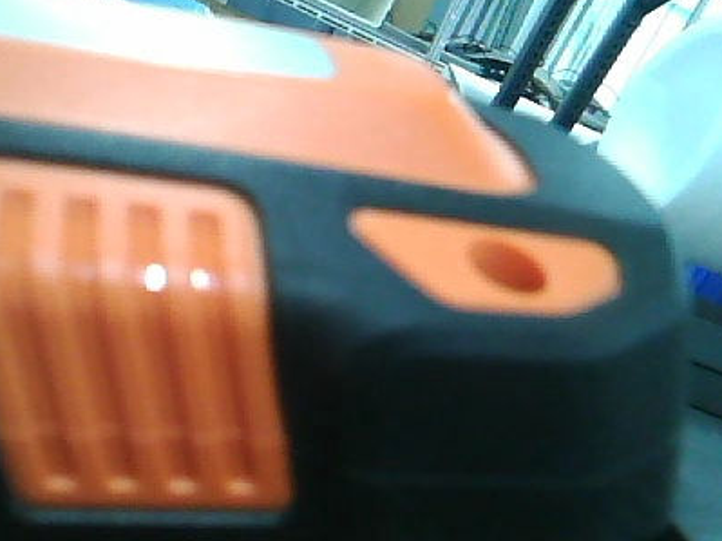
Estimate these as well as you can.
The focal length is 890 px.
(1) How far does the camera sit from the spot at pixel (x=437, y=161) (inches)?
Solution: Approximately 2.7 in.
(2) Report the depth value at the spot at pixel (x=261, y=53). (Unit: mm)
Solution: Approximately 78 mm.
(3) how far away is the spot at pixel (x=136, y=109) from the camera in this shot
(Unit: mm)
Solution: Approximately 63 mm.
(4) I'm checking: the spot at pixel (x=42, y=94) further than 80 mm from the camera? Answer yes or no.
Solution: No.
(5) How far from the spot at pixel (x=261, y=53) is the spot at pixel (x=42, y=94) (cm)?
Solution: Approximately 2.3 cm.
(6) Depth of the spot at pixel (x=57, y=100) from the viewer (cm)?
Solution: Approximately 6.1 cm.
